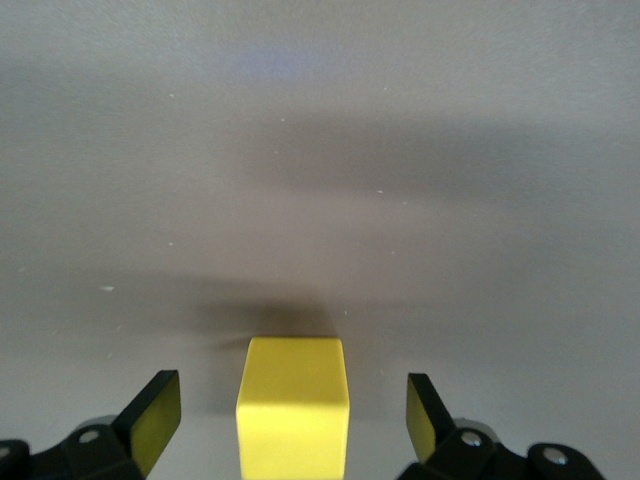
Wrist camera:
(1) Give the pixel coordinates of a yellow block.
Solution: column 293, row 409
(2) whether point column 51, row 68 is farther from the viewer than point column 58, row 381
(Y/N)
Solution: N
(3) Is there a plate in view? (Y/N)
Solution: N
